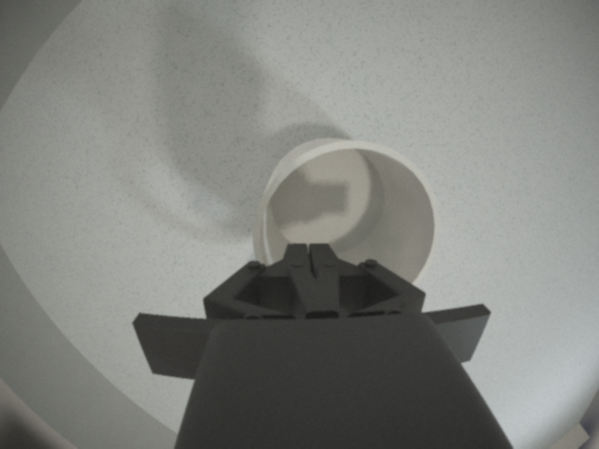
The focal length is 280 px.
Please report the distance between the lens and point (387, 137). 177mm.
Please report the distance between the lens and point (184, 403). 259mm.
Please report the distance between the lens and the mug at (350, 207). 187mm.
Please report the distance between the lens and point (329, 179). 181mm.
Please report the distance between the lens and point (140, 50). 148mm.
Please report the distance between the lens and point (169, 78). 157mm.
